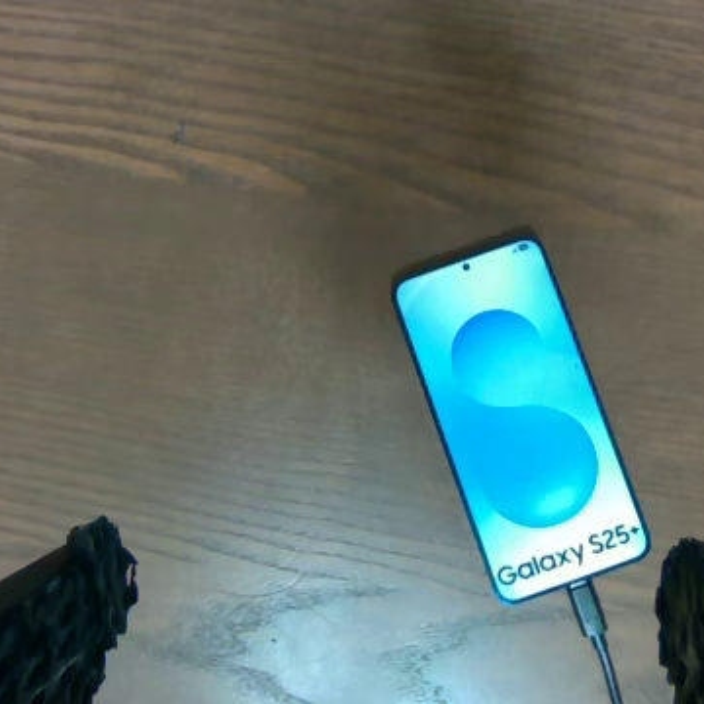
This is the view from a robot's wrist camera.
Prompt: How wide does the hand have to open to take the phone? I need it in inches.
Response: about 2.9 inches

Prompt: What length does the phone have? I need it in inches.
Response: about 6.2 inches

